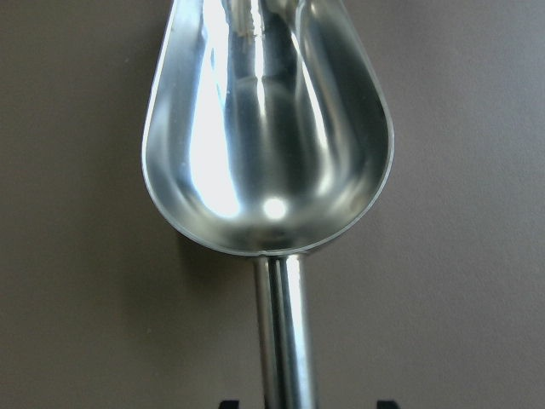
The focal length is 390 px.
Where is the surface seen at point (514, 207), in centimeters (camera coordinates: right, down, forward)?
(11.3, 0.2, 18.4)

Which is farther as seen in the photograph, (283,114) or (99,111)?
(99,111)

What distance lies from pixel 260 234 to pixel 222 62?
84 millimetres

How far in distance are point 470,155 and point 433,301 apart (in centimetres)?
7.1

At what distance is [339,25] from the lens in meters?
0.187

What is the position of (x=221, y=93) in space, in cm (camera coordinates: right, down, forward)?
(-2.4, -5.0, 18.1)

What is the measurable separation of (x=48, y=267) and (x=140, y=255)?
0.046m

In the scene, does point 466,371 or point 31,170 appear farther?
point 31,170

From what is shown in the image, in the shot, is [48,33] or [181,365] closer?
[181,365]

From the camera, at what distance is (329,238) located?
0.151 meters

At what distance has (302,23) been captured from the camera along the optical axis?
185mm

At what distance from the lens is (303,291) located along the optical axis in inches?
7.04

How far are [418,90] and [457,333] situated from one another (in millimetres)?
116

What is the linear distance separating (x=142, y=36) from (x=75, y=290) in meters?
0.133

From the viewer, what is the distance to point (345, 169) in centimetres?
16.7

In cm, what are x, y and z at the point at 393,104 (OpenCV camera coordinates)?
(5.9, -4.9, 19.4)

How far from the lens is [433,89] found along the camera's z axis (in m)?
0.194

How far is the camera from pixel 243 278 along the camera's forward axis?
186 millimetres

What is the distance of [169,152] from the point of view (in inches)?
6.34

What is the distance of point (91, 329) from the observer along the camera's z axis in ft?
0.607

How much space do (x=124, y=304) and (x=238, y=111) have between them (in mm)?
105
